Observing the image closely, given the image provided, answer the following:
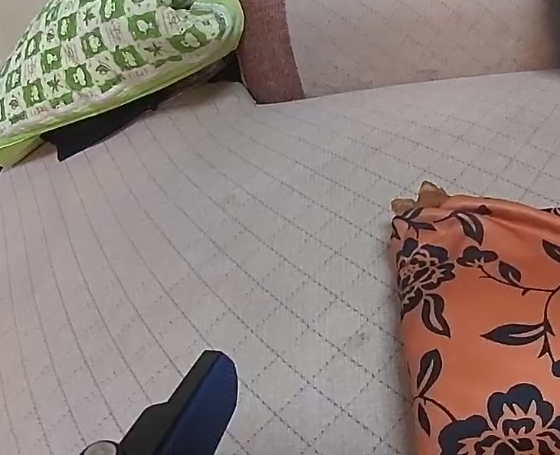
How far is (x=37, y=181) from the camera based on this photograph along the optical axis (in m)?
0.711

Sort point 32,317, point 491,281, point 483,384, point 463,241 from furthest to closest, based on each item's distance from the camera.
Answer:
point 32,317, point 463,241, point 491,281, point 483,384

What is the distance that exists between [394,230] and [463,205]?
0.056m

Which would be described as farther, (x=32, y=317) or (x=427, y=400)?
(x=32, y=317)

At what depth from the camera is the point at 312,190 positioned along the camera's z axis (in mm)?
491

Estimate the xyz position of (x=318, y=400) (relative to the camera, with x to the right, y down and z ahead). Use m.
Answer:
(0.022, 0.118, 0.306)

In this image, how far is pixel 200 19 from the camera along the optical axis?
597 mm

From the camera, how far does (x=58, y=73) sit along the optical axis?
0.631 m

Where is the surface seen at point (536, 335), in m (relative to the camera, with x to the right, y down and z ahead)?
(0.138, 0.061, 0.227)

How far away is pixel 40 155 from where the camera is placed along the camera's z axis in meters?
0.771

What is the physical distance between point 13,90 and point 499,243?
73.5 cm

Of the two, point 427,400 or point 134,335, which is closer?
point 427,400

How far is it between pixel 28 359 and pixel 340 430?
0.327 m

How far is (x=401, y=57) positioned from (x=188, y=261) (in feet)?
1.372

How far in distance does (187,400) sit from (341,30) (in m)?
0.636

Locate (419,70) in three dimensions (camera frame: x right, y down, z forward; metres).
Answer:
(0.195, -0.230, 0.637)

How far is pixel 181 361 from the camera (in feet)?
1.209

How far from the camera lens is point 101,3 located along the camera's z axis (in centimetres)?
57.2

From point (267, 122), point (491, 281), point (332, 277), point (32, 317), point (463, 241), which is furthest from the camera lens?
point (267, 122)

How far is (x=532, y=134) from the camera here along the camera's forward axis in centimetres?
46.1

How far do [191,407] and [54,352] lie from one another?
15.41 inches

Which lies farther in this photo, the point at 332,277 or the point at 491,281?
the point at 332,277

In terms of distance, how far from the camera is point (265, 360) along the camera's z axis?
0.346m
